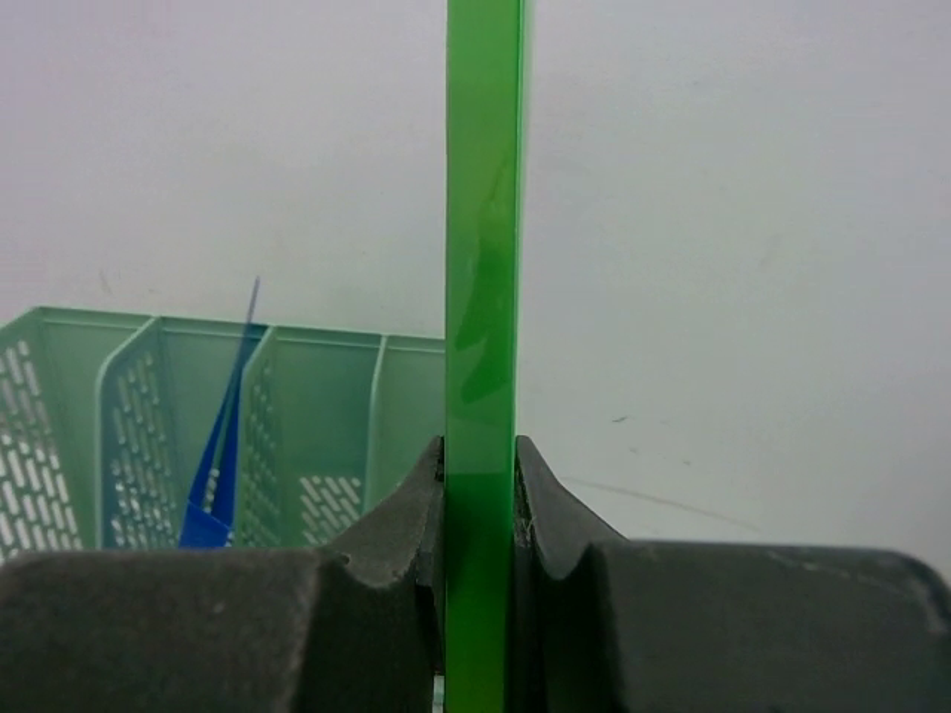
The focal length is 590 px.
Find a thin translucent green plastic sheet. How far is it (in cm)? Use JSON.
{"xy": [486, 28], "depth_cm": 9.1}
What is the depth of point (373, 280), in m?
0.505
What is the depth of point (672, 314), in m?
0.432
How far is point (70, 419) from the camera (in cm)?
42.5
